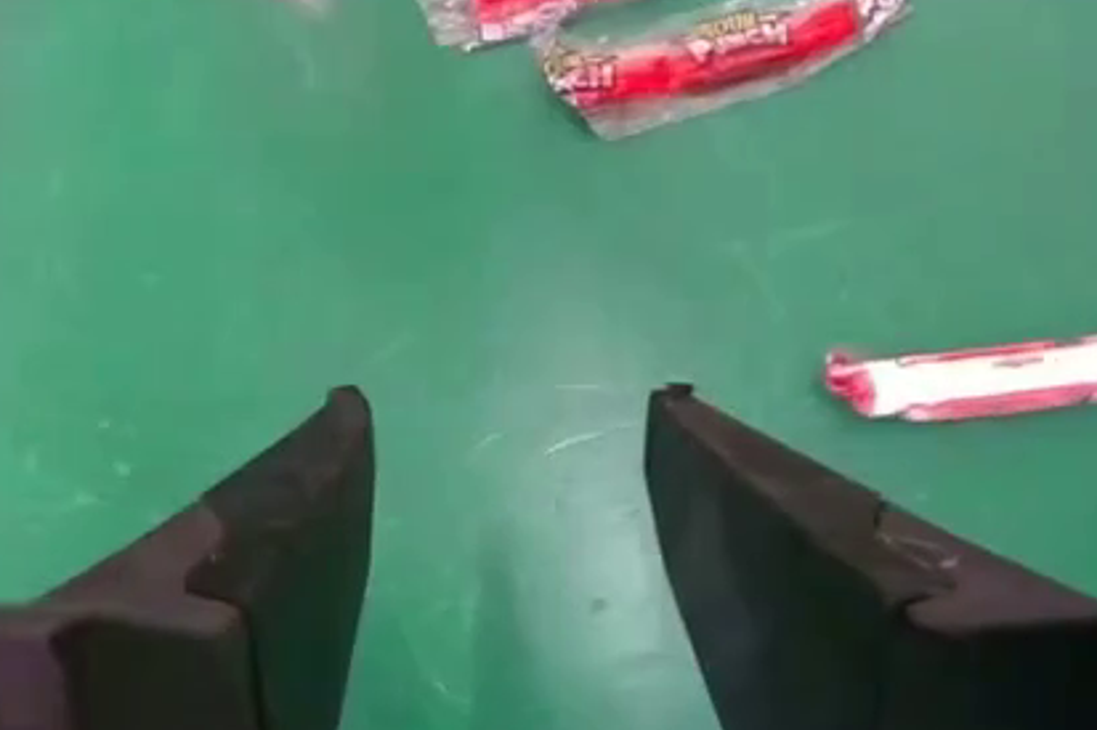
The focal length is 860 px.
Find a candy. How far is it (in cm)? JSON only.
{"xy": [986, 383], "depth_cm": 18.5}
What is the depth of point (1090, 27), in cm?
23.2
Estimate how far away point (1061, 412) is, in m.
0.19
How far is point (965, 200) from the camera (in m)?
0.21
